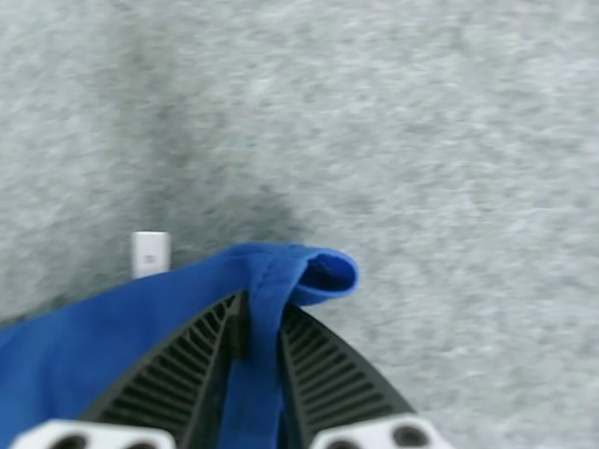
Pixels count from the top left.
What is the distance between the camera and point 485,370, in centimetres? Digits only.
13.4
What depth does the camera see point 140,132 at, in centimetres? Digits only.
17.4
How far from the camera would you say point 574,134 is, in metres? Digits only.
0.139
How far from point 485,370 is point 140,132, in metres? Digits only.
0.153
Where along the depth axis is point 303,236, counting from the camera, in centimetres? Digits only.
15.3
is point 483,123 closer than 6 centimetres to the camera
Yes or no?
No
